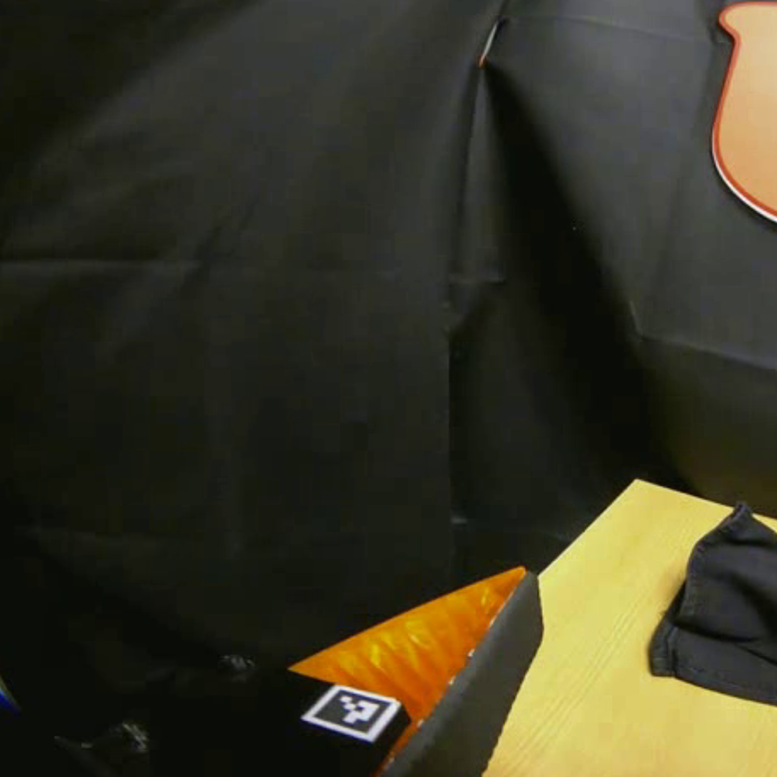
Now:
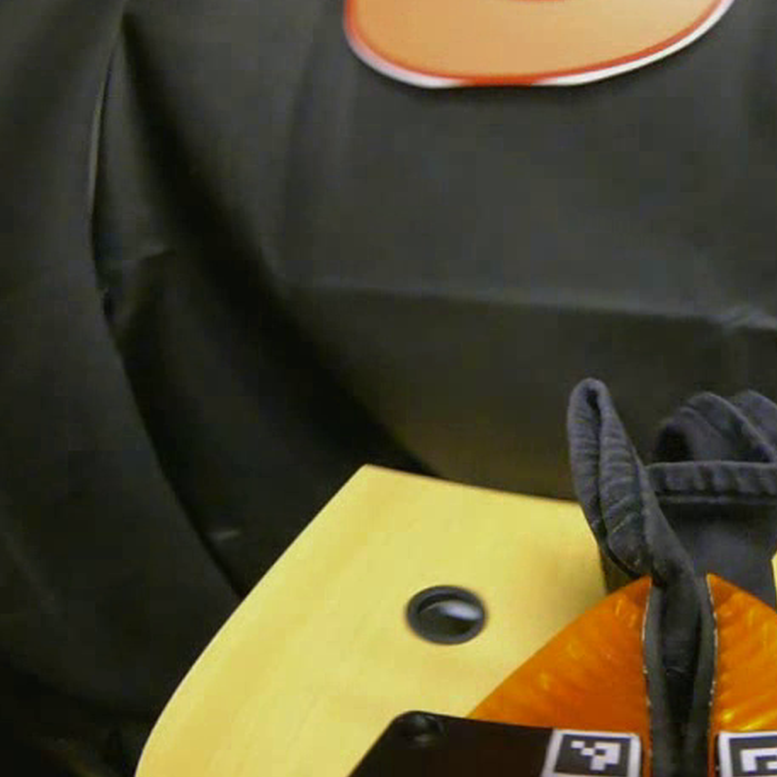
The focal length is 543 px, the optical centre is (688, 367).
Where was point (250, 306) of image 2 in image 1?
[575, 337]
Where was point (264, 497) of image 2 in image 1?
[514, 486]
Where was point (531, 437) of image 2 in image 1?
[774, 476]
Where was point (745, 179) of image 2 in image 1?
out of view
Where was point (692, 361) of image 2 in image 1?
out of view
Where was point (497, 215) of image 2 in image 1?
out of view
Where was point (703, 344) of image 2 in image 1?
out of view
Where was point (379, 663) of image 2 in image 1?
[636, 604]
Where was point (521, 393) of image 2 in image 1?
out of view
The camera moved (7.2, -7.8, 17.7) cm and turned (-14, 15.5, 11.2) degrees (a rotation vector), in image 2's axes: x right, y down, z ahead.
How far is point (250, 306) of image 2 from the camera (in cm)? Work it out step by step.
In image 1: (575, 337)
Lens distortion: too large to triangulate
Depth ≈ 35.5 cm
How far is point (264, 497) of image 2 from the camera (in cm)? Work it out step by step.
In image 1: (514, 486)
Lens distortion: too large to triangulate
Depth ≈ 42.3 cm
